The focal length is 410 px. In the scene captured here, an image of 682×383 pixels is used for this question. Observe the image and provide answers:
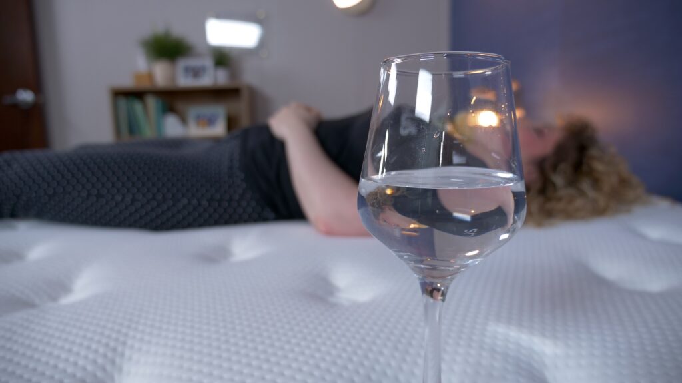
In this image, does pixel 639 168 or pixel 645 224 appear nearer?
pixel 645 224

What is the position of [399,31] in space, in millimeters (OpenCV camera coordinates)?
(401, -1086, 2795)

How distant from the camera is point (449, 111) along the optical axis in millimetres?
308

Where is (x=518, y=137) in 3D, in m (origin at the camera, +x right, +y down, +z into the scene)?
(0.14, -0.04, 0.32)

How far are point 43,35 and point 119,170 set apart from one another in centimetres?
248

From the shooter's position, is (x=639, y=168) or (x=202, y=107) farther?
(x=202, y=107)

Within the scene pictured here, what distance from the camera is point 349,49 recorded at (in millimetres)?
2916

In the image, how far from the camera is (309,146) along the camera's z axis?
49.1 inches

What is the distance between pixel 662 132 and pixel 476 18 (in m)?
1.32

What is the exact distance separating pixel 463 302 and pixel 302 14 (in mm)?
2775

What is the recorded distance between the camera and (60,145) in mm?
2951

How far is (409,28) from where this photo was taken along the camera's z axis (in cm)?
281

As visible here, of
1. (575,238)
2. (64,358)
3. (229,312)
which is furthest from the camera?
(575,238)

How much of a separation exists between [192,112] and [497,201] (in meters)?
2.81

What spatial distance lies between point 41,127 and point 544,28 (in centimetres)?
310

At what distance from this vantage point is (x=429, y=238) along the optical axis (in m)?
0.29

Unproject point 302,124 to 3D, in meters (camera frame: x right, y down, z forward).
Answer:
(-0.13, -0.22, 1.35)

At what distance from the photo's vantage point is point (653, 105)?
1.14m

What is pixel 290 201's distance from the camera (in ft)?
4.09

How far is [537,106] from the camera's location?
1.73m

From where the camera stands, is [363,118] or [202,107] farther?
[202,107]

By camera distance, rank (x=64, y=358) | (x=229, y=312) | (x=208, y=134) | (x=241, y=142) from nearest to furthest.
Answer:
1. (x=64, y=358)
2. (x=229, y=312)
3. (x=241, y=142)
4. (x=208, y=134)

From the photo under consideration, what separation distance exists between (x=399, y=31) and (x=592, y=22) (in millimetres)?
1619
